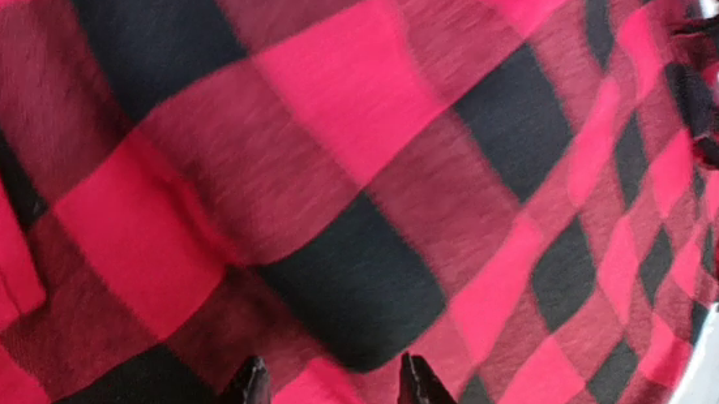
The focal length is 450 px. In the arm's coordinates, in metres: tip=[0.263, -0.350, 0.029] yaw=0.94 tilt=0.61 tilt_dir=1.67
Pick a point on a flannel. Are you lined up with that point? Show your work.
Flannel: pixel (321, 108)
Where the gripper would land, going straight down: (301, 341)
Offset right in the image: about 0.006 m
Offset up in the image: about 0.061 m
Image right, in the arm's axes = (cos(yaw), sin(yaw)) = (cos(0.94), sin(0.94)) = (0.590, 0.808)
Image up, in the arm's axes = (-sin(yaw), cos(yaw)) = (-0.808, 0.590)
Move = offset right * image right + offset up * image up = 0.006 * (0.590, 0.808) + 0.061 * (-0.808, 0.590) = (-0.046, 0.041) m
Goal = tip + move = (0.263, -0.350) + (-0.046, 0.041) = (0.217, -0.309) m
Distance to move = sqrt((-0.046)^2 + 0.041^2) = 0.062 m
Lined up (within 0.02 m)? 0.062 >= 0.02, so no
